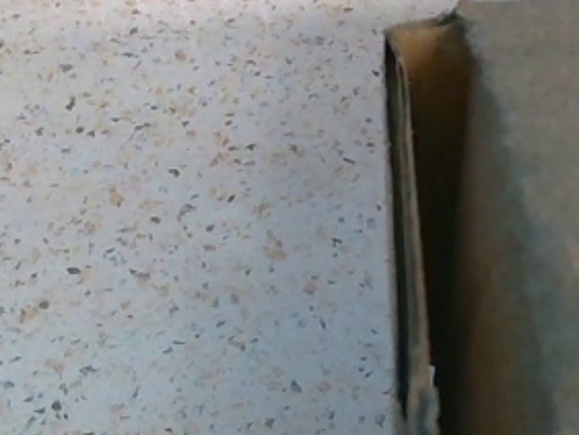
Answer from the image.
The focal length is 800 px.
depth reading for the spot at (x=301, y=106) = 28.4 cm.
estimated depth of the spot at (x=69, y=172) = 27.6 cm.
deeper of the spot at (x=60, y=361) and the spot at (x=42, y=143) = The spot at (x=42, y=143).
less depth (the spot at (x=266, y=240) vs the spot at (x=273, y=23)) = The spot at (x=266, y=240).
